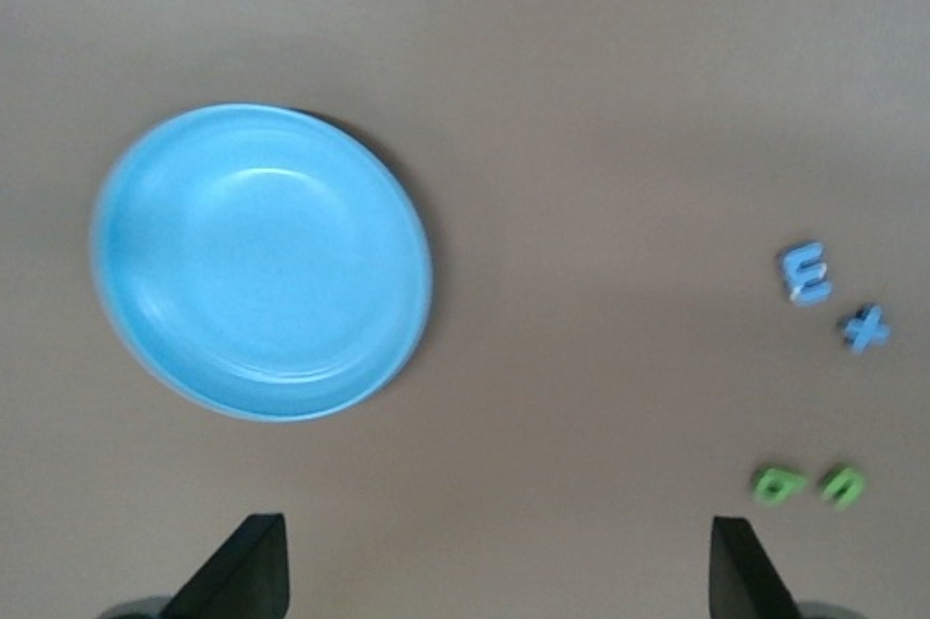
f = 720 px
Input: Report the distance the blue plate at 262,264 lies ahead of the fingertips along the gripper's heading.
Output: ~29.1 cm
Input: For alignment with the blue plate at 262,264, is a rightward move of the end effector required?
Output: no
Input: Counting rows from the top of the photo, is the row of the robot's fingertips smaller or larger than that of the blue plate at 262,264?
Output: larger
